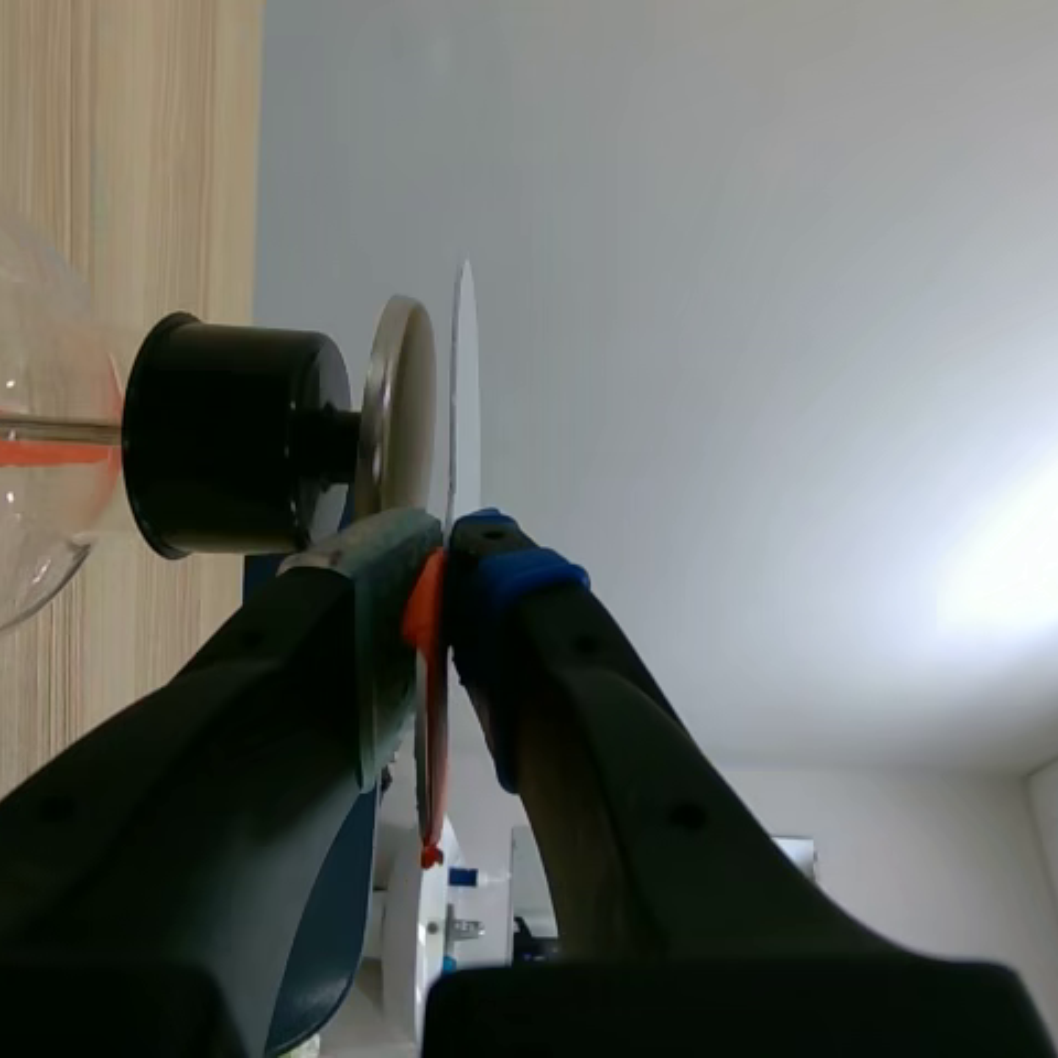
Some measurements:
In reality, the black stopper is 3.5 cm wide.
